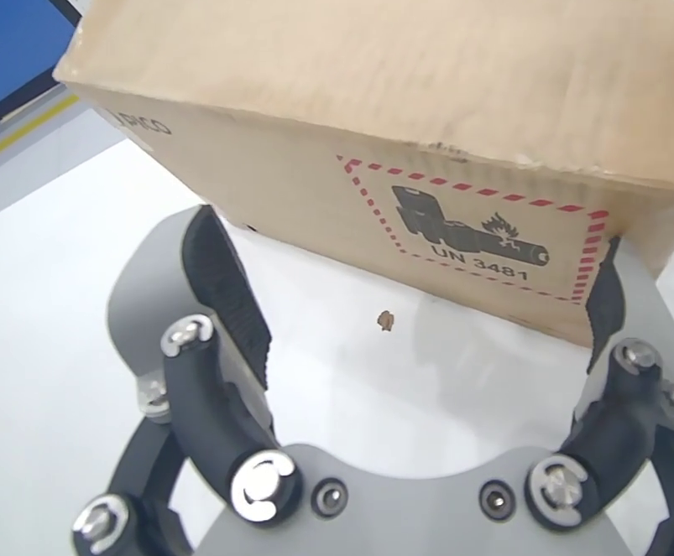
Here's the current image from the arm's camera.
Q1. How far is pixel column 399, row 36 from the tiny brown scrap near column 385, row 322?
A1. A straight line from pixel column 399, row 36 to the tiny brown scrap near column 385, row 322 would be 18.6 centimetres long.

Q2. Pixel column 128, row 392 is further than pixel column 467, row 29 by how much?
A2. The offset in depth of pixel column 128, row 392 relative to pixel column 467, row 29 is 22.5 centimetres.

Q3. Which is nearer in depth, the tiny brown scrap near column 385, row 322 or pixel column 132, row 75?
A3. Comparing how far the tiny brown scrap near column 385, row 322 and pixel column 132, row 75 are from the camera, the nearer is pixel column 132, row 75.

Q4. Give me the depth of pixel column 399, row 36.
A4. The camera is separated from pixel column 399, row 36 by 12.0 centimetres.

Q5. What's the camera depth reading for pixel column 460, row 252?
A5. Pixel column 460, row 252 sits 16.8 centimetres from the camera.

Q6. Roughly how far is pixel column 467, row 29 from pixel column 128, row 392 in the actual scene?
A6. The Euclidean distance from pixel column 467, row 29 to pixel column 128, row 392 measures 33.6 centimetres.

